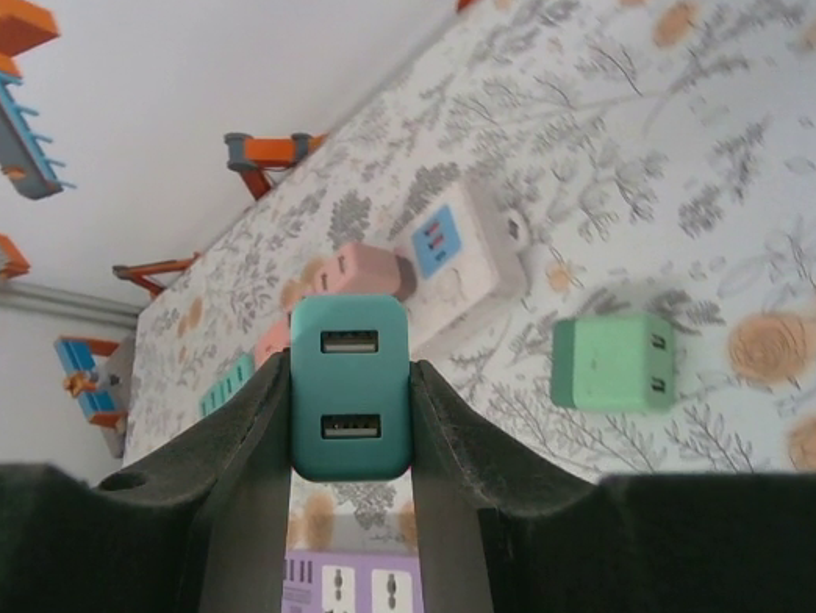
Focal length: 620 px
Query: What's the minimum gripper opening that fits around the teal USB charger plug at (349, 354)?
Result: 2.4 cm
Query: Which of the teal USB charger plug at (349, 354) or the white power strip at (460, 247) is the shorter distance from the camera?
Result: The teal USB charger plug
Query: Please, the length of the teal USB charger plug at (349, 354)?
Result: 3.9 cm
